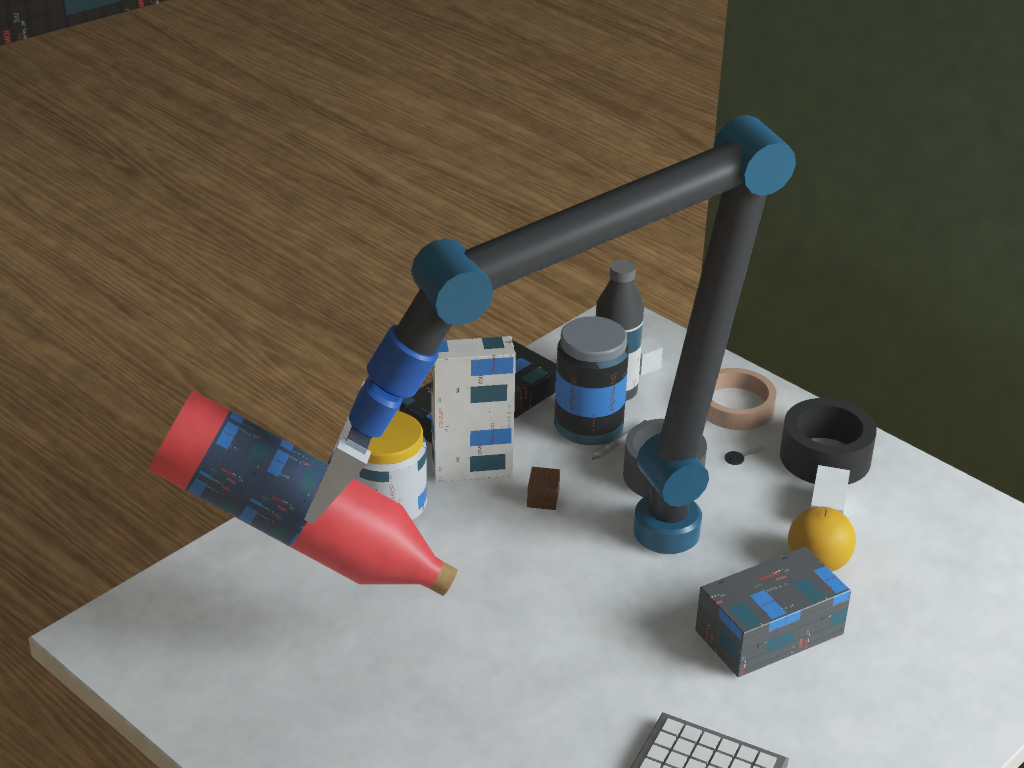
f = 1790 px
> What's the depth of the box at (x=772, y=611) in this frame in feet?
6 feet
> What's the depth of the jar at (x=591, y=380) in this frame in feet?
7 feet
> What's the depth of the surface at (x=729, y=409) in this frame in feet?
7 feet
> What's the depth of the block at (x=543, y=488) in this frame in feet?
7 feet
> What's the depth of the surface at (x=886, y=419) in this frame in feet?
8 feet
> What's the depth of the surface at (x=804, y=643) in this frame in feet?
6 feet
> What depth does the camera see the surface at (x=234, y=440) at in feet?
6 feet
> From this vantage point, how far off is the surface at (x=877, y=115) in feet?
7 feet
